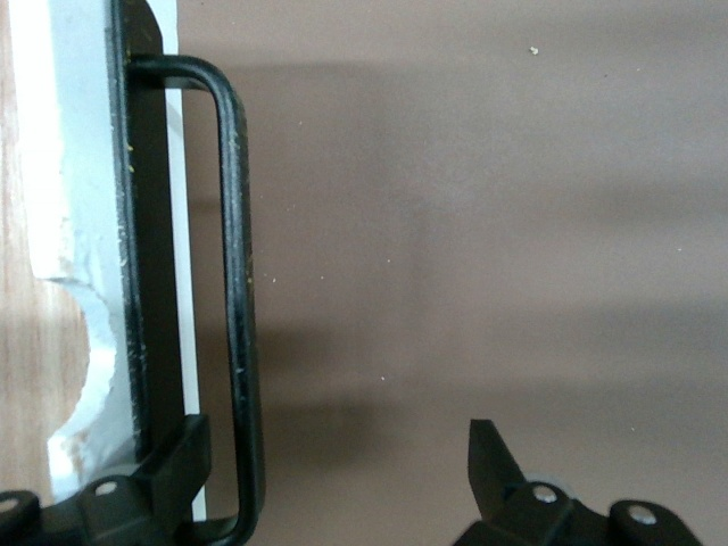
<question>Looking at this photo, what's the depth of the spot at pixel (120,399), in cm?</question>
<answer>12.7 centimetres.</answer>
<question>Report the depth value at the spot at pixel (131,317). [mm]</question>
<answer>Depth: 131 millimetres.</answer>
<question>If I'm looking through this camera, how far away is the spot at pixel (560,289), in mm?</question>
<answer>Close to 295 millimetres.</answer>
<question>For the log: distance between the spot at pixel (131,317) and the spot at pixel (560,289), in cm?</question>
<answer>Roughly 25.8 centimetres in a straight line.</answer>
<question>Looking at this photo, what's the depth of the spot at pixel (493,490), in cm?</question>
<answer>About 12.1 centimetres.</answer>
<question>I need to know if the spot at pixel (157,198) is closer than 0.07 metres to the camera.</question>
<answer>No.</answer>
